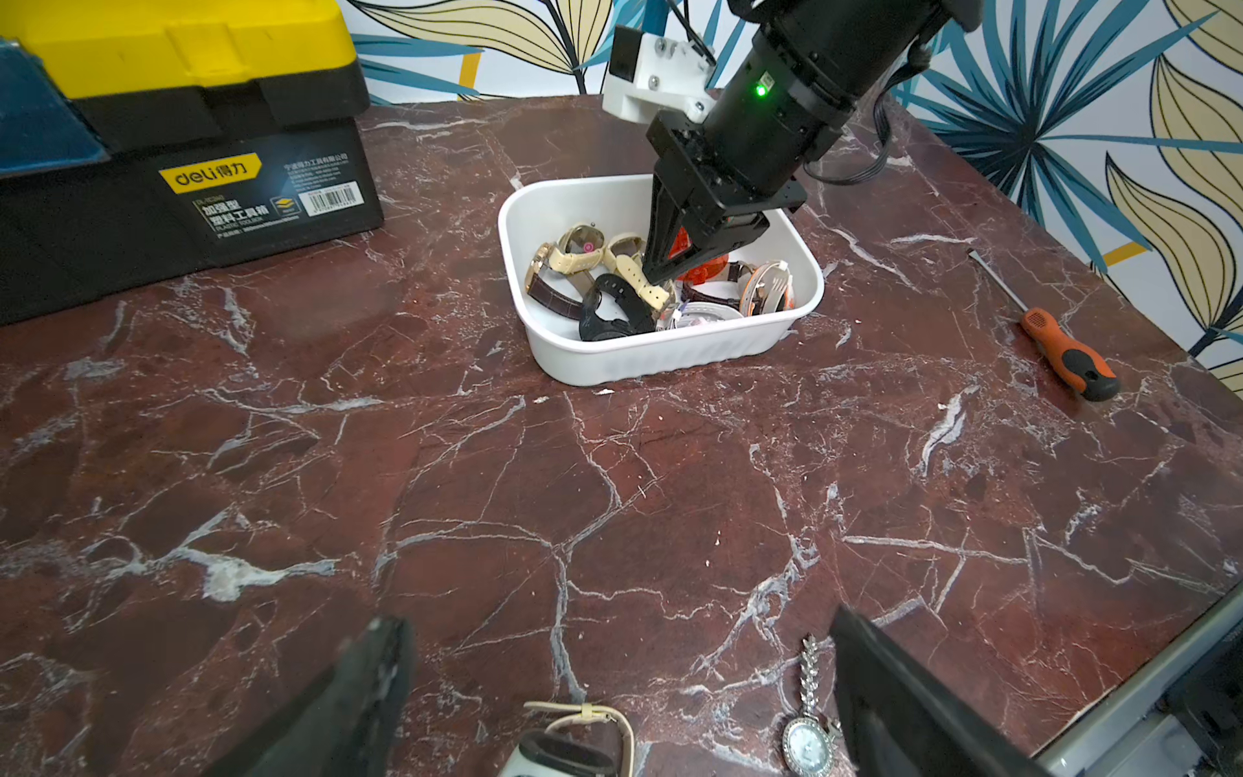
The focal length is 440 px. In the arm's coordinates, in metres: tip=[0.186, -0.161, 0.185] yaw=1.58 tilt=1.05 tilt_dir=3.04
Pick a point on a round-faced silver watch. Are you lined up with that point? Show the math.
Round-faced silver watch: pixel (805, 737)
Where the gripper would land if lowered straight down: (563, 667)
Offset right in the image ≈ 0.134 m
Offset up in the image ≈ -0.031 m
Image right, in the arm's axes = (cos(yaw), sin(yaw)) = (cos(1.58), sin(1.58)) = (-0.009, 1.000)
Image up, in the arm's axes = (-sin(yaw), cos(yaw)) = (-1.000, -0.009)
Move = offset right · image right + offset up · image up = 0.134 · (-0.009, 1.000) + (-0.031) · (-1.000, -0.009) = (0.030, 0.134) m
New position = tip + move = (0.186, -0.161) + (0.030, 0.134) = (0.216, -0.027) m
Distance to move = √(0.030² + 0.134²) = 0.137 m
Lined up (within 0.02 m)? 0.137 ≥ 0.02, so no
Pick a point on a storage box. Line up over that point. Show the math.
Storage box: pixel (550, 206)
Where the gripper would land if lowered straight down: (563, 667)
Offset right in the image ≈ -0.034 m
Offset up in the image ≈ 0.310 m
Image right, in the arm's axes = (cos(yaw), sin(yaw)) = (cos(1.58), sin(1.58)) = (-0.009, 1.000)
Image up, in the arm's axes = (-sin(yaw), cos(yaw)) = (-1.000, -0.009)
Move = offset right · image right + offset up · image up = -0.034 · (-0.009, 1.000) + 0.310 · (-1.000, -0.009) = (-0.310, -0.037) m
New position = tip + move = (0.186, -0.161) + (-0.310, -0.037) = (-0.124, -0.198) m
Distance to move = √((-0.310)² + (-0.037)²) = 0.312 m
Lined up to begin with (within 0.02 m)? 0.312 ≥ 0.02, so no
